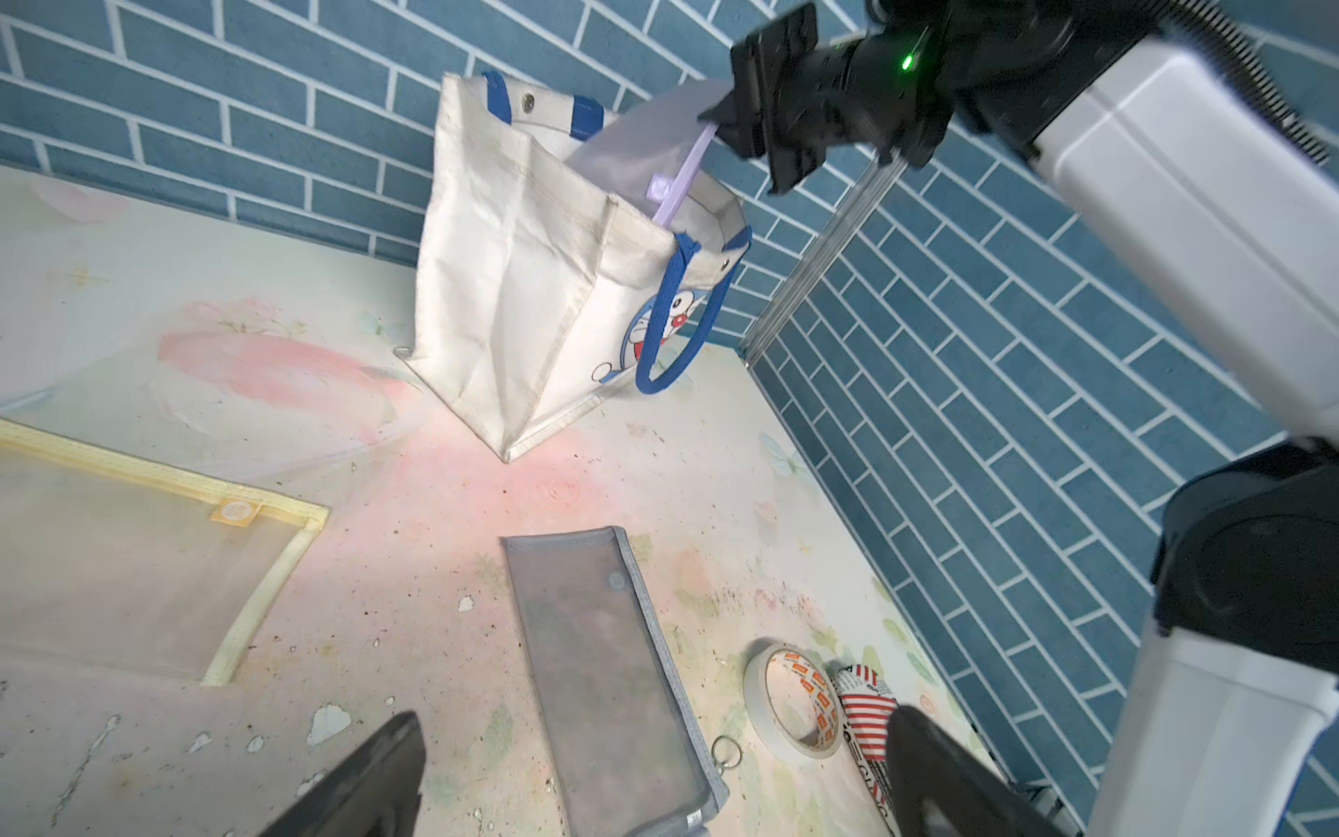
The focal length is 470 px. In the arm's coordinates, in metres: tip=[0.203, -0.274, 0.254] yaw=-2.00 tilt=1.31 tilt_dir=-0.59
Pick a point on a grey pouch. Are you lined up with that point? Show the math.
Grey pouch: at (639, 780)
Going straight down, the gripper lands: below the image
Gap right in the image ≈ 0.136 m
Gap up in the image ≈ 0.052 m
Image right, in the arm's axes = (cos(yaw), sin(yaw)) = (cos(-2.00), sin(-2.00)) = (-0.416, -0.909)
Image up, in the arm's axes = (-sin(yaw), cos(yaw)) = (0.909, -0.416)
Move = gap right × image right + gap up × image up = 0.136 × (-0.416, -0.909) + 0.052 × (0.909, -0.416) = (-0.009, -0.145) m
Goal = tip + move = (0.203, -0.274) + (-0.009, -0.145) = (0.194, -0.419) m
Distance to move = √((-0.009)² + (-0.145)²) = 0.145 m
Lined up (within 0.02 m)? 0.145 ≥ 0.02, so no
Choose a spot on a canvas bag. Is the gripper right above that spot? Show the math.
Canvas bag: at (551, 274)
Going straight down, the gripper lands: below the image
Gap right in the image ≈ -0.037 m
Gap up in the image ≈ 0.319 m
Image right, in the arm's axes = (cos(yaw), sin(yaw)) = (cos(-2.00), sin(-2.00)) = (-0.416, -0.909)
Image up, in the arm's axes = (-sin(yaw), cos(yaw)) = (0.909, -0.416)
Move = gap right × image right + gap up × image up = -0.037 × (-0.416, -0.909) + 0.319 × (0.909, -0.416) = (0.305, -0.099) m
Goal = tip + move = (0.203, -0.274) + (0.305, -0.099) = (0.508, -0.373) m
Distance to move = √(0.305² + (-0.099)²) = 0.321 m
Lined up (within 0.02 m)? 0.321 ≥ 0.02, so no
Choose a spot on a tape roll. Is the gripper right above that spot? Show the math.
Tape roll: at (797, 751)
Going straight down, the gripper lands: below the image
Gap right in the image ≈ 0.270 m
Gap up in the image ≈ 0.080 m
Image right, in the arm's axes = (cos(yaw), sin(yaw)) = (cos(-2.00), sin(-2.00)) = (-0.416, -0.909)
Image up, in the arm's axes = (-sin(yaw), cos(yaw)) = (0.909, -0.416)
Move = gap right × image right + gap up × image up = 0.270 × (-0.416, -0.909) + 0.080 × (0.909, -0.416) = (-0.040, -0.279) m
Goal = tip + move = (0.203, -0.274) + (-0.040, -0.279) = (0.163, -0.553) m
Distance to move = √((-0.040)² + (-0.279)²) = 0.282 m
Lined up (within 0.02 m)? 0.282 ≥ 0.02, so no
